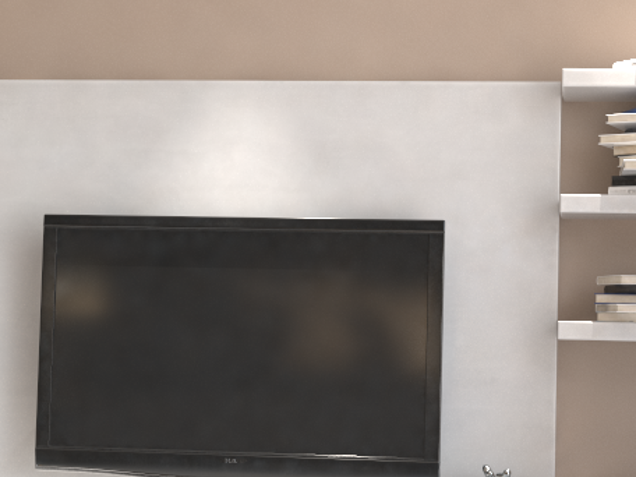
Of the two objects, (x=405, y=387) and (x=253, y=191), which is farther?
(x=253, y=191)

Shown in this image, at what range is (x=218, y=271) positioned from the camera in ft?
11.0

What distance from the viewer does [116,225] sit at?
3401 mm

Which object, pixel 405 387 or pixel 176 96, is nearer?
pixel 405 387

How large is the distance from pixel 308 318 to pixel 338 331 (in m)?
0.09

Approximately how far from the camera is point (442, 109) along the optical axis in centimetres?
337

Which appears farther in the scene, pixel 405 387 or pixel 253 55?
pixel 253 55

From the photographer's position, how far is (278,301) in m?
3.30

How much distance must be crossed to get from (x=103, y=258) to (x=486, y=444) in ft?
3.77

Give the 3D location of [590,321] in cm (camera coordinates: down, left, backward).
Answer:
(21, -70, -309)

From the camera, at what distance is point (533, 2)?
133 inches

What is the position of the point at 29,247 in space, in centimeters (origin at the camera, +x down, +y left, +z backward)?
(3, 81, -361)

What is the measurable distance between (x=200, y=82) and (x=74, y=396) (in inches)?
36.7

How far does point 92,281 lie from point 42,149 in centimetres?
45

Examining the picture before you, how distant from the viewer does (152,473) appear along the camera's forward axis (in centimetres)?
335

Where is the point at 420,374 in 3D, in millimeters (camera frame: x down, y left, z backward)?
(356, -269, -3205)

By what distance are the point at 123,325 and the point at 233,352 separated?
31 centimetres

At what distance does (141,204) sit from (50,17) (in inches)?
24.6

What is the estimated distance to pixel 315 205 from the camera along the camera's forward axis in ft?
11.3

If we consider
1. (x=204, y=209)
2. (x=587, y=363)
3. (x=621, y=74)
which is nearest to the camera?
(x=621, y=74)

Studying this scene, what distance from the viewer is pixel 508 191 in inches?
131

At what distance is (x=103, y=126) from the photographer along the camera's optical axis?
3.58 m

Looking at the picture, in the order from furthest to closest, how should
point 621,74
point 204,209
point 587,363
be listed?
point 204,209 > point 587,363 > point 621,74
